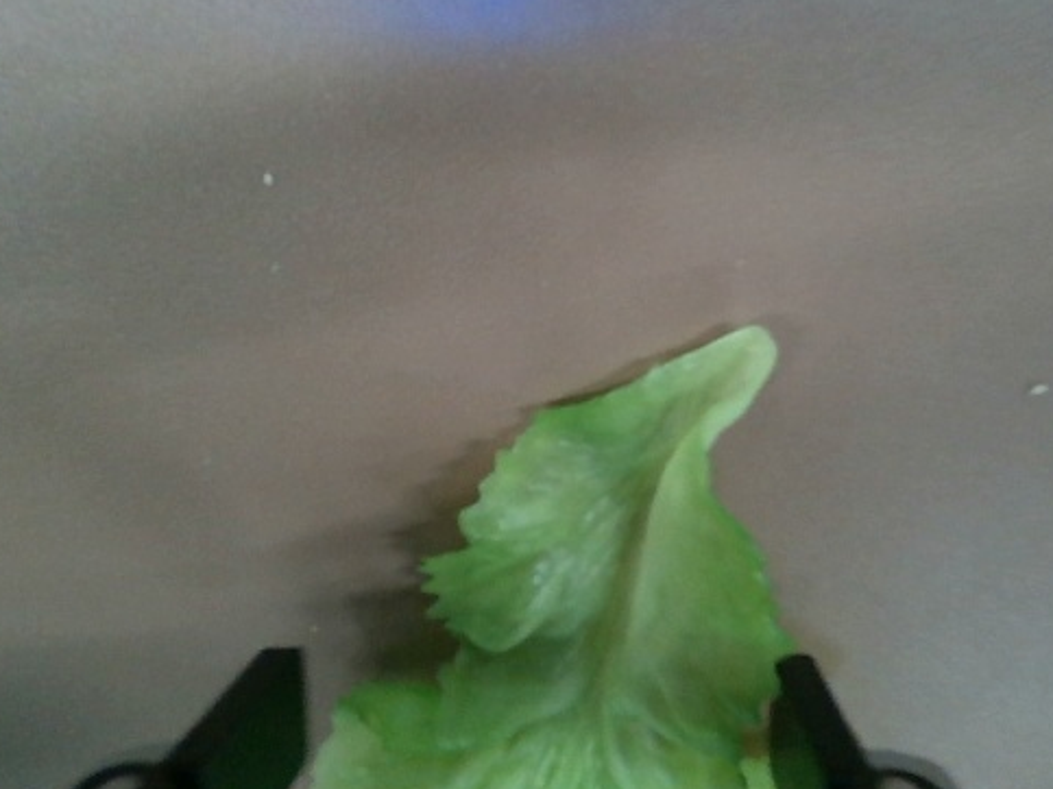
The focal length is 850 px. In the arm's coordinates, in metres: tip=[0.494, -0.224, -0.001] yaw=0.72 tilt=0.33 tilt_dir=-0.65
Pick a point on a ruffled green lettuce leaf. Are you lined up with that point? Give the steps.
Ruffled green lettuce leaf: at (596, 670)
Spot straight below the gripper: (545, 676)
Offset right in the picture ≈ 0.010 m
Offset up in the picture ≈ 0.008 m
Picture right, in the arm's axes = (cos(yaw), sin(yaw)) = (cos(0.72), sin(0.72)) = (0.752, 0.659)
Picture up, in the arm's axes = (-sin(yaw), cos(yaw)) = (-0.659, 0.752)
Move = offset right * picture right + offset up * picture up = 0.010 * (0.752, 0.659) + 0.008 * (-0.659, 0.752) = (0.002, 0.013) m
New position = tip + move = (0.494, -0.224) + (0.002, 0.013) = (0.496, -0.211) m
Distance to move = sqrt(0.002^2 + 0.013^2) = 0.013 m
Lined up (within 0.02 m)? 0.013 < 0.02, so yes
